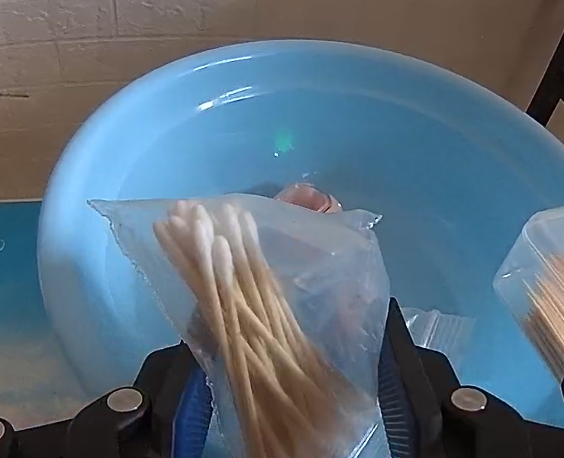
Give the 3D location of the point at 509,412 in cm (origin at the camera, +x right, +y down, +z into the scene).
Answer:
(4.0, 3.4, 7.3)

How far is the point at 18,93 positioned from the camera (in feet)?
2.089

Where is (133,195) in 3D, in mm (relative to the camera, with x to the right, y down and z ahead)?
(-67, -14, 206)

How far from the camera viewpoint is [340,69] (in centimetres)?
26.1

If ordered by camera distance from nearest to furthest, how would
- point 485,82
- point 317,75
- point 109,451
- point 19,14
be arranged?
point 109,451, point 317,75, point 19,14, point 485,82

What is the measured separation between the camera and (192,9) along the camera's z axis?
578 mm

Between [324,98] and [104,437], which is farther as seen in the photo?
[324,98]

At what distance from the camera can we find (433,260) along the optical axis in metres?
0.267

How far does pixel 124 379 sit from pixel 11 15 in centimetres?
63.8

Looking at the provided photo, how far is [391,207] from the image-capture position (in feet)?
0.931

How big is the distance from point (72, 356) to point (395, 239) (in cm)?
20.4

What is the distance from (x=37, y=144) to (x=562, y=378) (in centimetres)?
80.6

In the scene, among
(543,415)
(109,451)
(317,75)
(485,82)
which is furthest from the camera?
(485,82)

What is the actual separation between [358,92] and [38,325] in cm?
22.4

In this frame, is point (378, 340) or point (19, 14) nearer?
point (378, 340)

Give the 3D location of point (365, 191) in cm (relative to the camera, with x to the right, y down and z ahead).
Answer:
(5.1, -2.3, 28.7)

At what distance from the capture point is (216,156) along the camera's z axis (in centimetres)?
25.7

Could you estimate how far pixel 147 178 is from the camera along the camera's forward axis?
21.7 cm

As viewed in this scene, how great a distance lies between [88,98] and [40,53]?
10.6 centimetres

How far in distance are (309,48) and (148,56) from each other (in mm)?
449

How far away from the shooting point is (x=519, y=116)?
0.236 m

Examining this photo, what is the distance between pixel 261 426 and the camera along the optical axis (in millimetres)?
99

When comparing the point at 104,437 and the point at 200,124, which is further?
the point at 200,124
